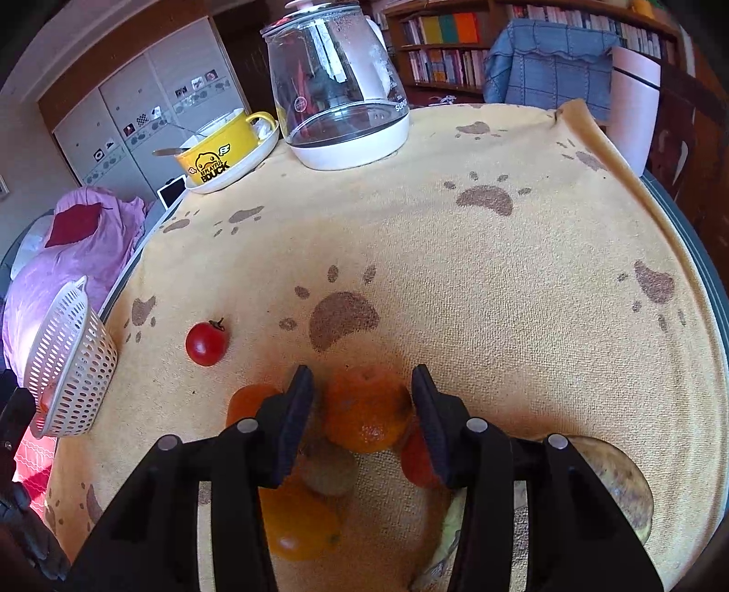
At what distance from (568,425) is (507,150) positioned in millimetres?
256

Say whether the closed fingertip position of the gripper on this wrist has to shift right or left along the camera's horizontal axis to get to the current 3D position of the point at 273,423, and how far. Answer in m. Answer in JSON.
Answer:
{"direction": "left", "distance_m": 0.030}

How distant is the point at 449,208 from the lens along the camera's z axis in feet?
0.653

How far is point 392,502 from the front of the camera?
4.05 inches

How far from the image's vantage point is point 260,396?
12.1 centimetres

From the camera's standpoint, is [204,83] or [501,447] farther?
[204,83]

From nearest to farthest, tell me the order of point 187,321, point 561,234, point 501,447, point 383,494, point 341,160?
point 501,447
point 383,494
point 561,234
point 187,321
point 341,160

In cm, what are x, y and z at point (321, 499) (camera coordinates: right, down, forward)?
(-1.7, 8.5, 9.7)

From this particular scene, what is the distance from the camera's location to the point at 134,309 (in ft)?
0.780

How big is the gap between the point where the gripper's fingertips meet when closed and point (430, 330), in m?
0.047

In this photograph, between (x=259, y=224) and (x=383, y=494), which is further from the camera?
(x=259, y=224)

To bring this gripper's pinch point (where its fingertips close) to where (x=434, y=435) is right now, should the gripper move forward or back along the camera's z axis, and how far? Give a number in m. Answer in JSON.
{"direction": "back", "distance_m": 0.051}

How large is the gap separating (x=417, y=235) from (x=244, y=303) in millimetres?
137

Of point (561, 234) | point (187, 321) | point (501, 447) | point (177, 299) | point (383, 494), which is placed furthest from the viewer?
point (177, 299)

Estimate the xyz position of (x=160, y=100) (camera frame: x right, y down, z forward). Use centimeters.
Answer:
(-233.3, -231.2, 196.4)

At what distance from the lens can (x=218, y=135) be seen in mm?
301

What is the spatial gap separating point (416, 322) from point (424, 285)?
26 millimetres

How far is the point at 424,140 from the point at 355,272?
206 millimetres

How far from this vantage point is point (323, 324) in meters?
0.171

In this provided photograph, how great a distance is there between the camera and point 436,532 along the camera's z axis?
0.291 ft

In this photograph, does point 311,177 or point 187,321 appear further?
point 311,177

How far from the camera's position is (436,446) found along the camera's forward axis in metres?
0.075

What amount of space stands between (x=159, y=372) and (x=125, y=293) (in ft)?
0.534

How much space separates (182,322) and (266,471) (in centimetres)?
19.6

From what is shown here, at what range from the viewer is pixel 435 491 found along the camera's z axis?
0.102 metres

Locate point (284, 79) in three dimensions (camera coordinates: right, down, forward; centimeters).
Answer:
(-8.4, -23.7, 22.4)

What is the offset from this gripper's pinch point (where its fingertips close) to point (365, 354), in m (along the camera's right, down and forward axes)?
(0.001, -0.007, 0.023)
